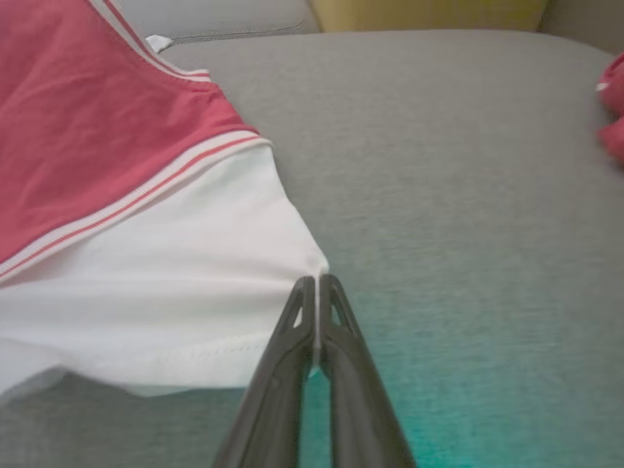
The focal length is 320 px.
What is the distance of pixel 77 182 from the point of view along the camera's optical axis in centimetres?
14.6

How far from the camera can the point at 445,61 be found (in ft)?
0.854

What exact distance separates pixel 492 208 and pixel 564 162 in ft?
0.202

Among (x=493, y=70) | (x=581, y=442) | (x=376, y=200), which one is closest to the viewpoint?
(x=581, y=442)

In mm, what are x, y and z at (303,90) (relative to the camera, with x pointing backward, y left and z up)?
(-222, 5, 96)

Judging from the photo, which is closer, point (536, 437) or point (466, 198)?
point (536, 437)

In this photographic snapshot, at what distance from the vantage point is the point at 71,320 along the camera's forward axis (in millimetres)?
108

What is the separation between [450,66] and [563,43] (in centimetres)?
16.9

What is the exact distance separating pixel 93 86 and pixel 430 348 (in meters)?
0.194

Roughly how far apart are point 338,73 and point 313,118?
0.222 feet

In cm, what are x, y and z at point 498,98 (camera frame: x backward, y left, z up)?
(-21.6, -12.3, 8.9)

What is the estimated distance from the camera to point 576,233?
0.452 feet

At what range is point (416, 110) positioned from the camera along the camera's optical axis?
0.203 m

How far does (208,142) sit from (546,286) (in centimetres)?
15.8

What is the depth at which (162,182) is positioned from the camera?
0.469 feet

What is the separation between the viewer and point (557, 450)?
0.286 ft

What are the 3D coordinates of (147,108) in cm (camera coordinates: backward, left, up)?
(-17.0, 8.5, 6.5)

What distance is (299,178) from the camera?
0.160m

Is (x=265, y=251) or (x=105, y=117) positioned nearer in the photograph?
(x=265, y=251)

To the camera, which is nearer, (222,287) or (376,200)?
(222,287)

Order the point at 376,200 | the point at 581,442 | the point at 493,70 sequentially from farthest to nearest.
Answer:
the point at 493,70 → the point at 376,200 → the point at 581,442

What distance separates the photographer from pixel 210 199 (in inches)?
5.52
